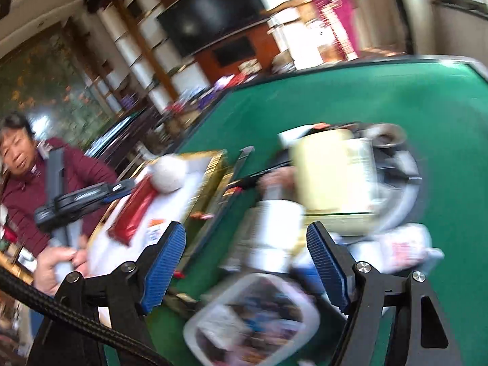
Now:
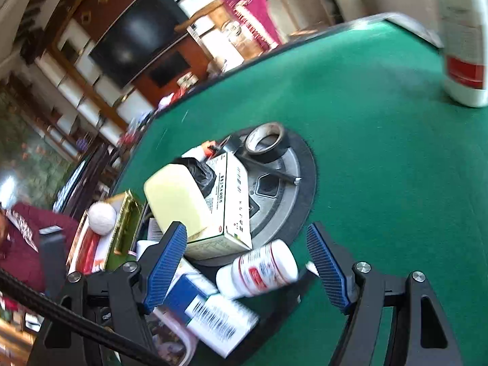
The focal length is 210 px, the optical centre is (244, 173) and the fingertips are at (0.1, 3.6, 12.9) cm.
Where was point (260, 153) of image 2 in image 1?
[382, 148]
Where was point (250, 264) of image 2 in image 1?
[392, 240]
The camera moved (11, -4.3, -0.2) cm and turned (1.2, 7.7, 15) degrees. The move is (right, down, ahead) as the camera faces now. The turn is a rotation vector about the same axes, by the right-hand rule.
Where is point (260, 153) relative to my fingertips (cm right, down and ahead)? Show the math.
In image 1: (382, 148)
Lens distortion: too large to triangulate
Depth by eye ≈ 23.7 cm
Right of the camera = (x − centre x) × depth / focal length = (260 − 244) × 23.7 / 210 = 1.8 cm
Down from the camera = (y − centre y) × depth / focal length = (153 − 173) × 23.7 / 210 = -2.3 cm
Offset = (right, down, depth) − fingertips = (1.8, -2.3, 23.7) − (0.1, 3.6, 12.9) = (1.7, -5.9, 10.8) cm
Would the fingertips close on that exact spot? no
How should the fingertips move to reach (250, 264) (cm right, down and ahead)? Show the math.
In image 1: (392, 240)
Lens distortion: too large to triangulate
Depth by eye ≈ 14.0 cm
Right of the camera ≈ 0.4 cm
Down from the camera ≈ 6.5 cm
Offset = (right, down, depth) − fingertips = (0.4, 6.5, 14.0) − (0.1, 3.6, 12.9) = (0.3, 2.9, 1.1) cm
Would the fingertips close on that exact spot? no
